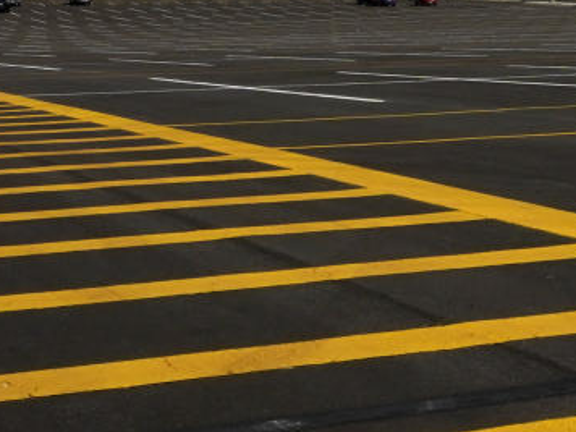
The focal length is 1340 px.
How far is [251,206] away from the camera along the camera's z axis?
9.94m

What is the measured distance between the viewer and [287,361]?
226 inches

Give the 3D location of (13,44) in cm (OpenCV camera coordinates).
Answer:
(-1016, -640, 5094)

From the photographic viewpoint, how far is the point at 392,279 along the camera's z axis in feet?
23.9

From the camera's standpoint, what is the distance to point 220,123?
16490 mm

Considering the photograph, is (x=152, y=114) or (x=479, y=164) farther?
(x=152, y=114)

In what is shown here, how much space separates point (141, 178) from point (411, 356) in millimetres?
6210

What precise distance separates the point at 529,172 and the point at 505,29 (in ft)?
137

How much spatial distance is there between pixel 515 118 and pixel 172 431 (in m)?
11.5

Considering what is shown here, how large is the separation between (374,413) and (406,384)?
376mm

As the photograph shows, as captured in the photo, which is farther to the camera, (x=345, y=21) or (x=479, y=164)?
(x=345, y=21)

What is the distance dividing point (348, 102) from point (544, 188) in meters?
9.07

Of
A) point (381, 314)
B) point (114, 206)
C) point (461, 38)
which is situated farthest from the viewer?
point (461, 38)

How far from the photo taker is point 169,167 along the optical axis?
12.4 metres

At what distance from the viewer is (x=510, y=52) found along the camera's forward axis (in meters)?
32.8

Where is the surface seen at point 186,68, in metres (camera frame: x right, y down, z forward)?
(-2.20, -3.23, 29.65)

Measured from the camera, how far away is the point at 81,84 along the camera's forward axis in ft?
81.3

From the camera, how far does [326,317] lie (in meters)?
6.47

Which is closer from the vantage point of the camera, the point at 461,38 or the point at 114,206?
the point at 114,206

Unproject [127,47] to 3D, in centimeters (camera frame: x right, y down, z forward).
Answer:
(-530, -558, 4500)

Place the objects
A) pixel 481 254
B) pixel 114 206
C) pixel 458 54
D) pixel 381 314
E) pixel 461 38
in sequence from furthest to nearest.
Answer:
pixel 461 38, pixel 458 54, pixel 114 206, pixel 481 254, pixel 381 314

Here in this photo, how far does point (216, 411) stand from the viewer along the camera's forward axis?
5.13m

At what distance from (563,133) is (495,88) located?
6.78 m
